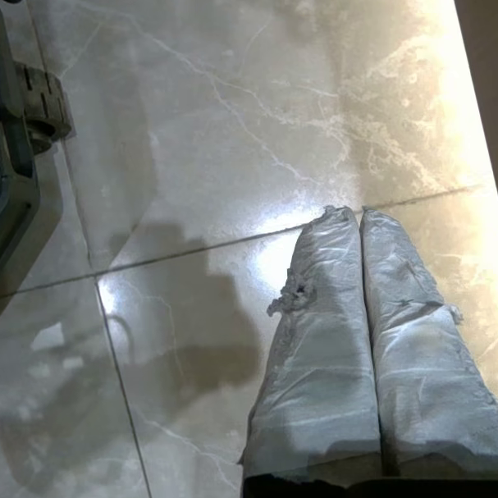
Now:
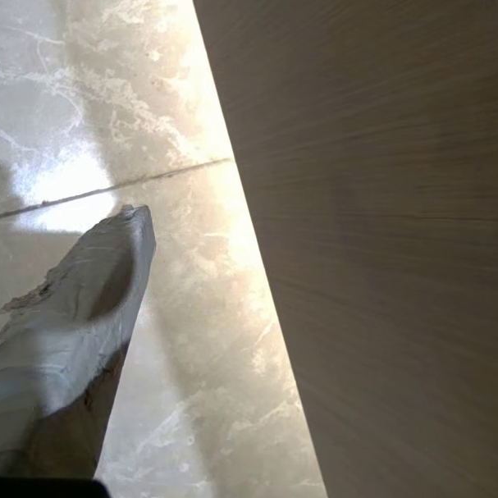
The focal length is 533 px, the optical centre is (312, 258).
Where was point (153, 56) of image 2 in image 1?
[405, 103]
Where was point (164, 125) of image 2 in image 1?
[411, 159]
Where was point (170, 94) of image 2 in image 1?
[416, 134]
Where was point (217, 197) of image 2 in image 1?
[451, 222]
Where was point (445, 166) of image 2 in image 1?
out of view
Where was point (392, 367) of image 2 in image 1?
out of view
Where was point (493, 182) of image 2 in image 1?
out of view
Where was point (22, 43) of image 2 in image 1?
[308, 97]
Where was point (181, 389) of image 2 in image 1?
hidden
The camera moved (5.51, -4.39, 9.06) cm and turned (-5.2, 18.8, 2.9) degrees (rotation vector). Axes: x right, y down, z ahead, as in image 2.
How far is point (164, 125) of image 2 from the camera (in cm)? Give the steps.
In image 1: (411, 159)
Lens distortion: small
Corrected for the turn = (411, 159) rotated by (5.2, -18.8, -2.9) degrees = (228, 108)
Disparity in x = 228 − 164 = 64 px
Pixels from centre = 228 − 312 = -84 px
Depth = (focal length × move right − pixels from centre × move ahead) ÷ disparity = (533 × 5.51 − (-84) × 9.06) ÷ 64 = (2936.83 − (-761.04)) ÷ 64 = 3697.87 ÷ 64 = 57.8 cm
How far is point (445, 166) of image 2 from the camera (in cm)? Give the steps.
In image 1: out of view, so can't triangulate
Estimated depth ≈ 20.3 cm
